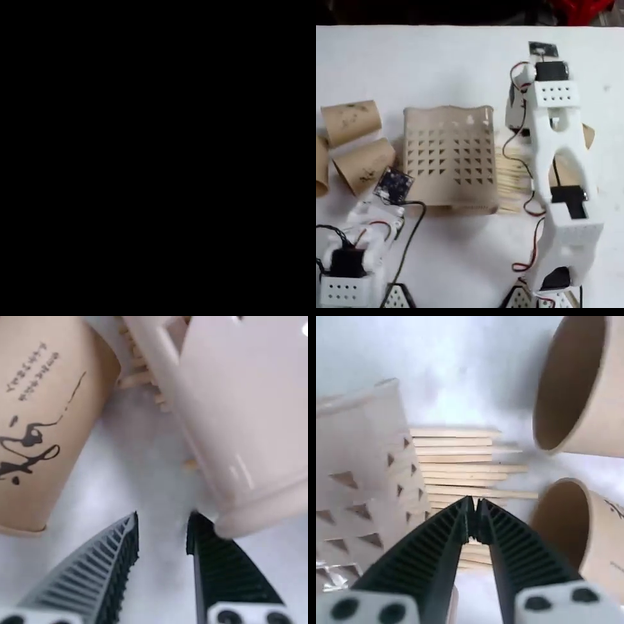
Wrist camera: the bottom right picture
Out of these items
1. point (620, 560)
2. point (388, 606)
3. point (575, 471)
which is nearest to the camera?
point (388, 606)

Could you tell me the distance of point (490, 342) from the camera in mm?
170

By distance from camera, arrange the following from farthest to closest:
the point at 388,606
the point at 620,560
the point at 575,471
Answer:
the point at 575,471 → the point at 620,560 → the point at 388,606

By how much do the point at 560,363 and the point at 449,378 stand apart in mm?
67

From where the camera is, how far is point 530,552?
3.76 inches

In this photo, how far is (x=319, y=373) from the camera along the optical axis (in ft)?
0.621

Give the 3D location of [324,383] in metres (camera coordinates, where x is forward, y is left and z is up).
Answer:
(0.191, 0.092, 0.055)

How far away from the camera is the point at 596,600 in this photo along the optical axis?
7.3 centimetres

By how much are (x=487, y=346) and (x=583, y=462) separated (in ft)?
0.322

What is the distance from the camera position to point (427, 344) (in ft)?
0.574

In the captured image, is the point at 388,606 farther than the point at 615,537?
No

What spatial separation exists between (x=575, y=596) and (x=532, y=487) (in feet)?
0.431

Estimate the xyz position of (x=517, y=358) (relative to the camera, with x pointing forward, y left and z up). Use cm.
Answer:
(17.2, -2.8, 6.7)

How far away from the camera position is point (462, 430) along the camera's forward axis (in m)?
0.192

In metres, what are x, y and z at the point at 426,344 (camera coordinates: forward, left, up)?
(0.175, 0.026, 0.074)

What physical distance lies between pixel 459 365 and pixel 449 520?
102mm

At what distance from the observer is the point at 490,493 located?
207mm

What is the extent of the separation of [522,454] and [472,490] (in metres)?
0.044

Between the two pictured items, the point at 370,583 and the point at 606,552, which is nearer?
the point at 370,583

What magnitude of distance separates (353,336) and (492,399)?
0.091 meters

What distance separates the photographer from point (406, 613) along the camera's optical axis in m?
0.073

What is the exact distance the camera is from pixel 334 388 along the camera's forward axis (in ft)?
0.629

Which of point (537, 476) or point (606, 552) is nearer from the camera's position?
point (606, 552)
